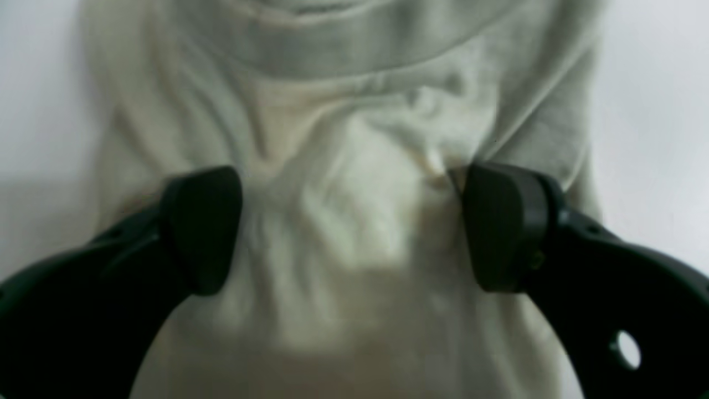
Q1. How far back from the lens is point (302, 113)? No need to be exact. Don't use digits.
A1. Eleven centimetres

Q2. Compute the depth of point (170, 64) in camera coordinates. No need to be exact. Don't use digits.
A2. Twelve centimetres

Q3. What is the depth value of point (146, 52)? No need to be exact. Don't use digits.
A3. Twelve centimetres

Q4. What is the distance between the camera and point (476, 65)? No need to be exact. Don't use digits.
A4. Ten centimetres

